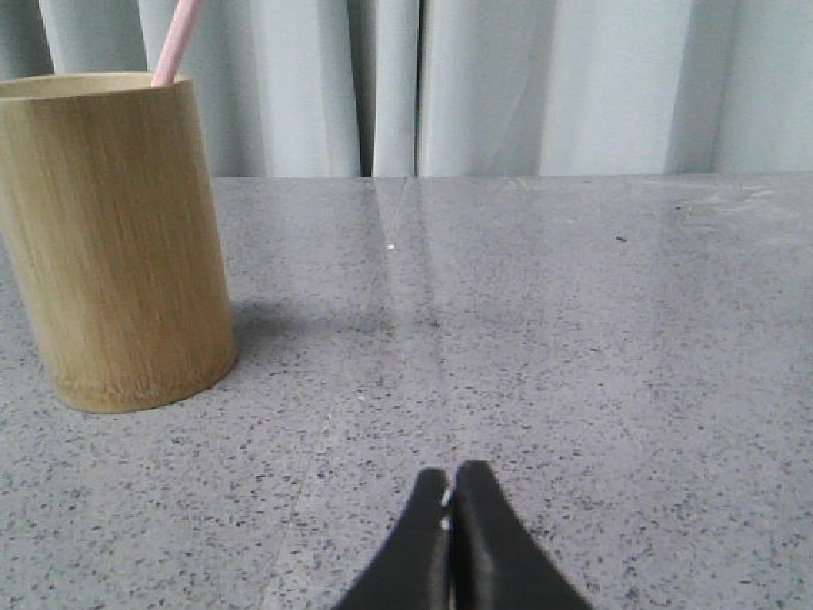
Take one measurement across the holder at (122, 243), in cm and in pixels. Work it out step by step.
Real span ≈ 14.8 cm
Opposite edges: (83, 74), (138, 409)
Span in the image = √((138 − 83)² + (409 − 74)²) = 339 px
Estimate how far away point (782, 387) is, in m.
0.310
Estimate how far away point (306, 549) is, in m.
0.225
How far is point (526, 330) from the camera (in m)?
0.367
